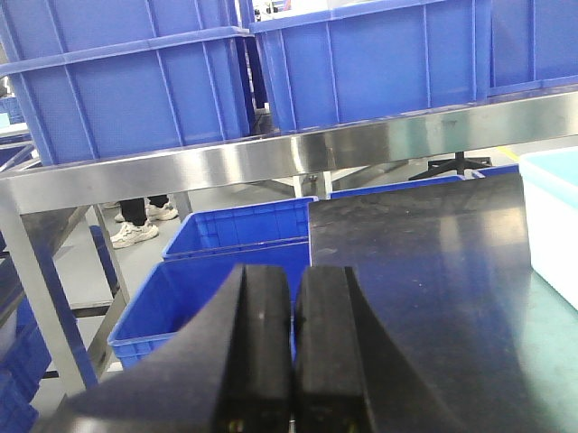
Give me the depth of the bin at (553, 217). Give it in inches. Number only.
Answer: 13.1
Not the pixel distance, the real one: how far is the point at (523, 82) from the stainless rack at (272, 157)? Give it in inches. Number only.
Answer: 17.2
Estimate how far from the lens the point at (523, 82) is. Give it in inches. Number only.
Answer: 28.6
From where this photo was taken, how far away is the stainless rack at (272, 157)? Give it in inches. Number only.
Answer: 24.4
Estimate how far from the lens the point at (131, 142) is. Give it in inches. Number only.
Answer: 26.1
How far away does the point at (34, 336) sit from the point where this was shot? Give it in inches. Number only.
Answer: 47.4
Please report the distance between the lens and the point at (507, 237). Give it in inches. Number only.
Answer: 17.9
